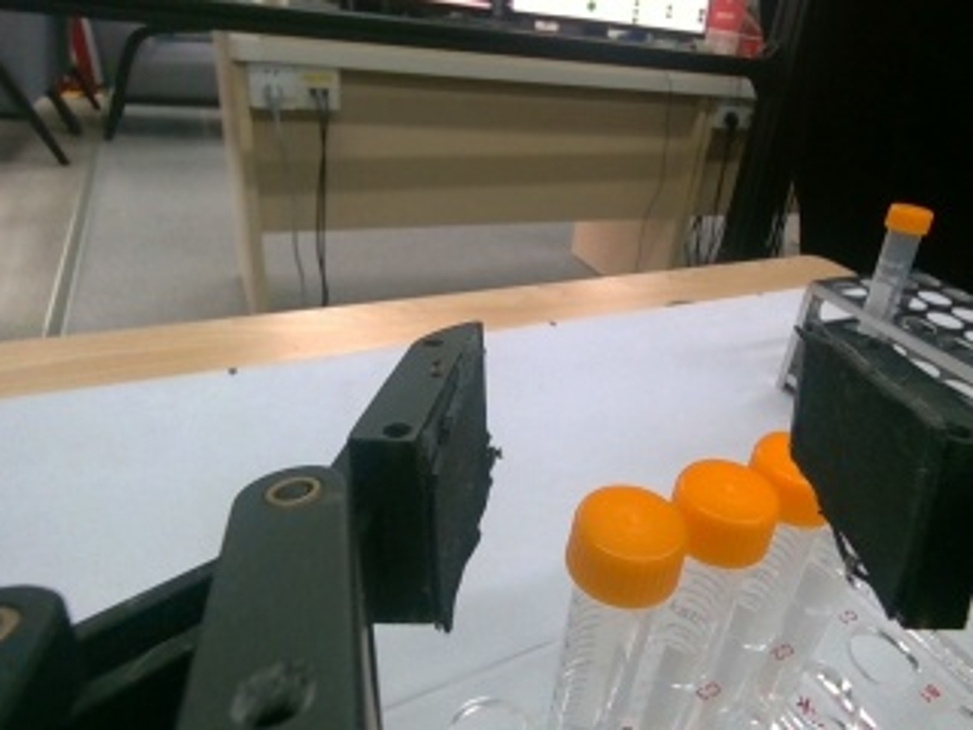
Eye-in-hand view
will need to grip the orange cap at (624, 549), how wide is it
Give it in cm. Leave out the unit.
1.9

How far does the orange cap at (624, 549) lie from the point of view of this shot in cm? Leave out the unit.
11.3

